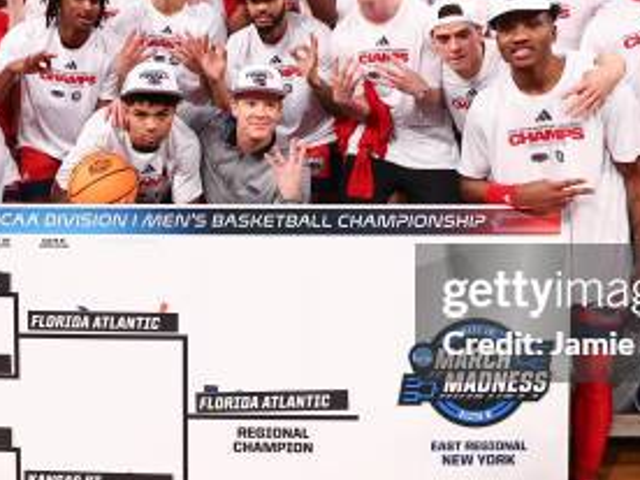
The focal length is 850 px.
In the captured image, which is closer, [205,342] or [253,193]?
[205,342]

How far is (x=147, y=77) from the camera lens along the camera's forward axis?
3188mm

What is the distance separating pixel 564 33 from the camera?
4.14 metres

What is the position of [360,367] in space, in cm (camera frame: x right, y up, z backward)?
(13, -41, -285)

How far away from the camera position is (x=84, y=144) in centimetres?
337

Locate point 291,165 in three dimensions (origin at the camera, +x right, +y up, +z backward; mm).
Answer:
(-114, 289, -3253)

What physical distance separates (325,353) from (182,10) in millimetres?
1943

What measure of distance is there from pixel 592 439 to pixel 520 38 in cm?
143

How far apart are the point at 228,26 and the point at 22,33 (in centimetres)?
101

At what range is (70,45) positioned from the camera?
12.0ft

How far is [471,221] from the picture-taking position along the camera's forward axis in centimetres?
278

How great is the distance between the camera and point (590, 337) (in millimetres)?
2940

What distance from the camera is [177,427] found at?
288 cm

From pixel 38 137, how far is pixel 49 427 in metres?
1.40

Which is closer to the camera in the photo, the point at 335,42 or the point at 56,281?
the point at 56,281

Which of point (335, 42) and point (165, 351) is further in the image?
point (335, 42)

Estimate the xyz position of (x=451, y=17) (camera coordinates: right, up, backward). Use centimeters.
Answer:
(52, 88, -330)

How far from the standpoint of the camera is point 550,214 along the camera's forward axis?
2785 mm

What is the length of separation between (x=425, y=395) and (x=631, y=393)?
110cm

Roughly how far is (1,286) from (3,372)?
292 millimetres

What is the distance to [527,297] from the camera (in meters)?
2.84
